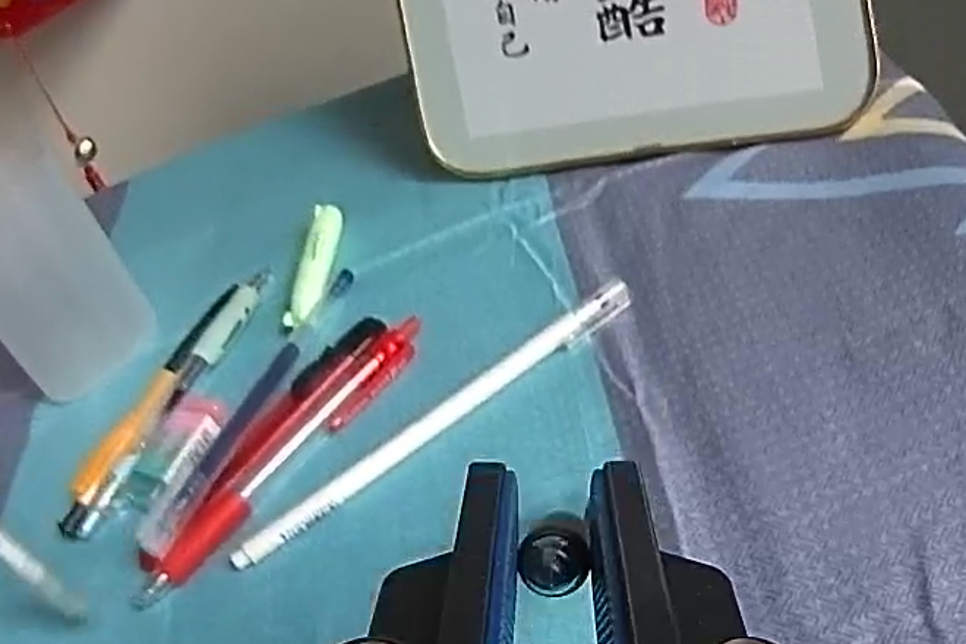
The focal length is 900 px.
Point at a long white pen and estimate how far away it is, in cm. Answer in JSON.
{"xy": [433, 426], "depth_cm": 28.0}
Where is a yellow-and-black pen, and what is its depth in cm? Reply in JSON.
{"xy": [148, 410], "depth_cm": 32.4}
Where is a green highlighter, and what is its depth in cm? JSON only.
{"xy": [311, 264], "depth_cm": 35.9}
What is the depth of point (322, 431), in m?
0.30
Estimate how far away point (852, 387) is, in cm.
24.5
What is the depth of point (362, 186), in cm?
42.0
